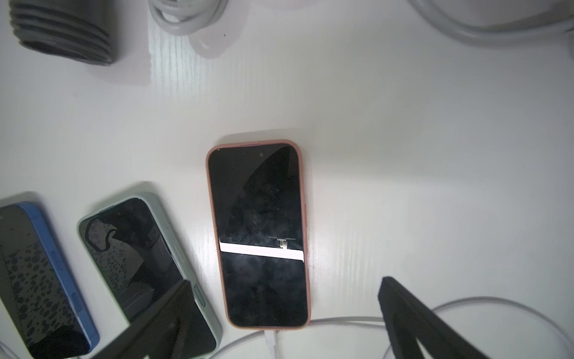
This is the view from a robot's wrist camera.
Based on the photo, the length of the phone at [256, 171] is estimated at 14.7 cm.
Seen from the camera, the phone at [256, 171] lies at a depth of 15.3 cm.
The true width of the phone at [256, 171] is 7.3 cm.
